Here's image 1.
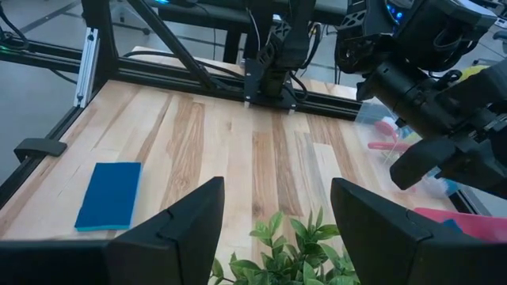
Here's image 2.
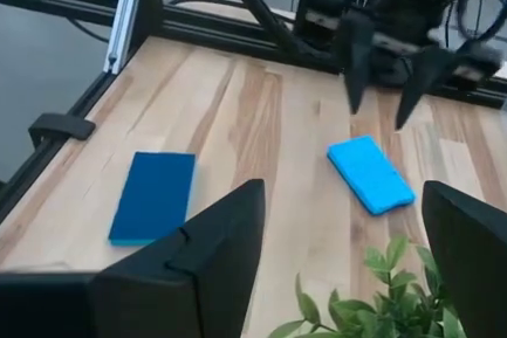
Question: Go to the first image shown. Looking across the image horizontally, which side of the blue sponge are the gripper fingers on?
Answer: right

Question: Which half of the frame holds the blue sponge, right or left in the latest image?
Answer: right

